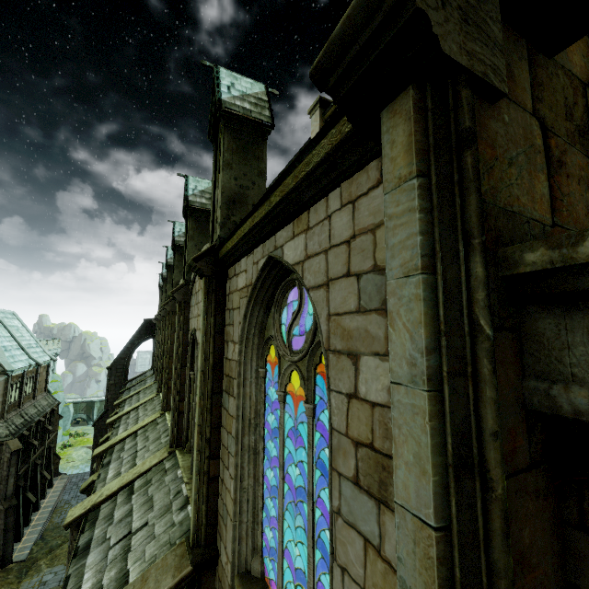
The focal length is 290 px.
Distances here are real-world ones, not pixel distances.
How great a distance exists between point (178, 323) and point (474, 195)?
12146 mm

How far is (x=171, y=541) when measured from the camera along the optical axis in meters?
6.71

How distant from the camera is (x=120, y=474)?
1166 cm

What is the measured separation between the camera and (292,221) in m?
3.94

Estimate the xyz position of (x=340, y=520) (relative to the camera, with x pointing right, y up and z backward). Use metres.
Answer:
(0.41, -2.02, -2.63)

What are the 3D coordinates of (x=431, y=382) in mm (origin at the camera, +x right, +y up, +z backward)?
(628, -404, -1353)

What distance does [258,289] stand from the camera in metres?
5.23

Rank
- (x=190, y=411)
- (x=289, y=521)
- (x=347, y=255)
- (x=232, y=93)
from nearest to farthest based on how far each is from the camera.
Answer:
(x=347, y=255) < (x=289, y=521) < (x=232, y=93) < (x=190, y=411)

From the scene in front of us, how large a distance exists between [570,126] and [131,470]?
1442 centimetres

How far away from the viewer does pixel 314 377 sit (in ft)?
13.1

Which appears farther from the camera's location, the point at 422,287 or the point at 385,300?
the point at 385,300

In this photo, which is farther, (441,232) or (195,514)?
(195,514)

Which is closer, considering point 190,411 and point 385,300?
point 385,300

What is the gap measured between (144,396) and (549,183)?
2713 centimetres

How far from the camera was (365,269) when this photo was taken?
255 cm

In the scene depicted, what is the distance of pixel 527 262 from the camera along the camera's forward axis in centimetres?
141

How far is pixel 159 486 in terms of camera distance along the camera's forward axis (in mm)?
9281

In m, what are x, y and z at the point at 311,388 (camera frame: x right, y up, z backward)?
(0.23, -1.29, -4.02)

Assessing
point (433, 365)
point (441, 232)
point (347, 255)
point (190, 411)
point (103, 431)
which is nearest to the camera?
point (433, 365)

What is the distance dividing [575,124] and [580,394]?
2.13 meters

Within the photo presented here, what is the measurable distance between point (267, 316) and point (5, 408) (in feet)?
108

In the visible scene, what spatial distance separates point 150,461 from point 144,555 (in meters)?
4.80

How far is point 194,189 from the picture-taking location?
42.0 feet
